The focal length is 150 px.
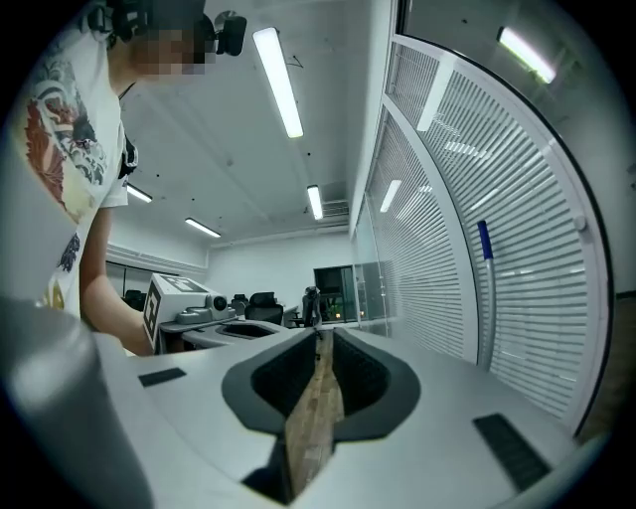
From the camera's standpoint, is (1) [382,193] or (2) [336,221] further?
(2) [336,221]

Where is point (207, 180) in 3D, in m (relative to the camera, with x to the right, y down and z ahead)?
(-2.522, -1.670, 2.597)

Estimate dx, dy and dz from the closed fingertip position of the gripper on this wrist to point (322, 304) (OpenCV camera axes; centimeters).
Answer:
(0.7, 146.8, 450.6)

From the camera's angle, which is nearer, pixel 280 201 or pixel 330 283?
pixel 280 201

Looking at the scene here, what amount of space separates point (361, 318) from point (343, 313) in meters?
0.944

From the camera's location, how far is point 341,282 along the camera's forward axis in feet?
15.415

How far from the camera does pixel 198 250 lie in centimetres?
431.6

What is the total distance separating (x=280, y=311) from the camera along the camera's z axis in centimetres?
166.1

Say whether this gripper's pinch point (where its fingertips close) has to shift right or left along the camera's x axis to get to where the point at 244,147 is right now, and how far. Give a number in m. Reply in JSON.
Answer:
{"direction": "left", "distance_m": 1.380}

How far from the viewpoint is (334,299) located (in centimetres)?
463.2

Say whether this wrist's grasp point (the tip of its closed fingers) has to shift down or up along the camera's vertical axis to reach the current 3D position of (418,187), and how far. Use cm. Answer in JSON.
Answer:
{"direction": "up", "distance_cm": 45.4}

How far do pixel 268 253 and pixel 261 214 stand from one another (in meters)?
1.246

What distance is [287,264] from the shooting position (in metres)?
4.590

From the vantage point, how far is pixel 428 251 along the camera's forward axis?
741 mm

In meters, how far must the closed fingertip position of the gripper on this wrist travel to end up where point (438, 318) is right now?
0.890

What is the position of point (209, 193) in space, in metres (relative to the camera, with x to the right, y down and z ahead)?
(-2.766, -1.548, 2.993)

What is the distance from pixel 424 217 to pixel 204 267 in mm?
6055

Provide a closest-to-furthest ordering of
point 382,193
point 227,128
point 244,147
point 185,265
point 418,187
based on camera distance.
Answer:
point 418,187
point 382,193
point 227,128
point 244,147
point 185,265

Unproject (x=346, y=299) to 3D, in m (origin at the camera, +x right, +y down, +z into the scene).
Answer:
(0.755, 1.365, 4.613)

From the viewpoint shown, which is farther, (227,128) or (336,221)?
(336,221)

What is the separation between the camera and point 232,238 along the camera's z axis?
15.650 ft

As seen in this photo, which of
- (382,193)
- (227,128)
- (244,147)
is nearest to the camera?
(382,193)

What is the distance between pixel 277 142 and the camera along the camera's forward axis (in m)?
2.236

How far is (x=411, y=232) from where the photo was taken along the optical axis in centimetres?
91.2

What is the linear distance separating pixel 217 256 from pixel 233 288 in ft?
4.459

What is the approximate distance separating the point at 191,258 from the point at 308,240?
3988 millimetres

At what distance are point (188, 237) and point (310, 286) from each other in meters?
4.300
